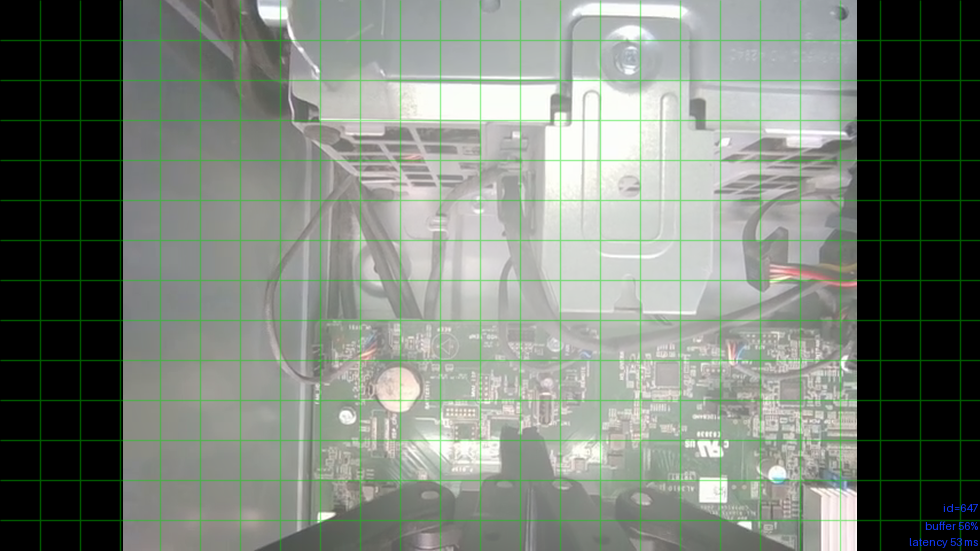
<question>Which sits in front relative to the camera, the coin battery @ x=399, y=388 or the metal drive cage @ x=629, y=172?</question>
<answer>The metal drive cage.</answer>
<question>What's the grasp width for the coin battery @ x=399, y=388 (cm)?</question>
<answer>2.0 centimeters.</answer>
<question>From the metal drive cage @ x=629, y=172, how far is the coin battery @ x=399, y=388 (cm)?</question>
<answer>13.5 centimeters.</answer>
